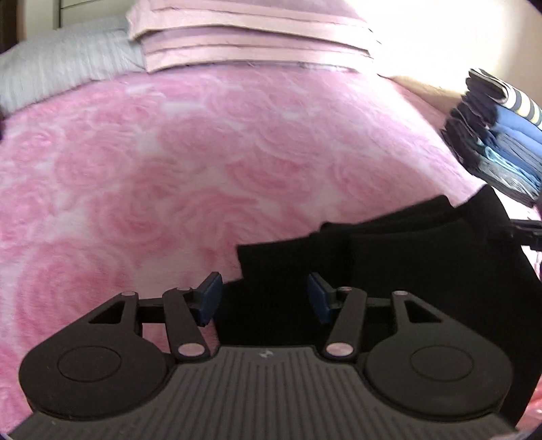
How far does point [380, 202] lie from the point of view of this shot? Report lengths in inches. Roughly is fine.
The camera is 12 in from point [380, 202].
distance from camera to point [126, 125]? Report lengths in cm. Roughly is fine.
Point [126, 125] sits about 32 cm away.
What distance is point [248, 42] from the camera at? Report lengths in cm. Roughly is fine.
50 cm.
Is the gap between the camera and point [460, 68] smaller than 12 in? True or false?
False
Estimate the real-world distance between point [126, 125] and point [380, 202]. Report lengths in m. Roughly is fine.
Around 0.38 m.
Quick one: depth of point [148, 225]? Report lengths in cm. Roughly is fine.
21 cm, roughly.
